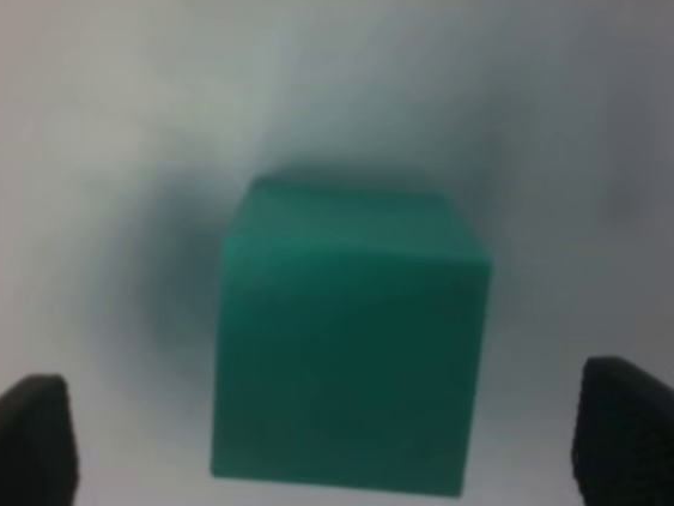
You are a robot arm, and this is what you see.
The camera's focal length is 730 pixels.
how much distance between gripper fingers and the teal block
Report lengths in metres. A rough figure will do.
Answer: approximately 0.02m
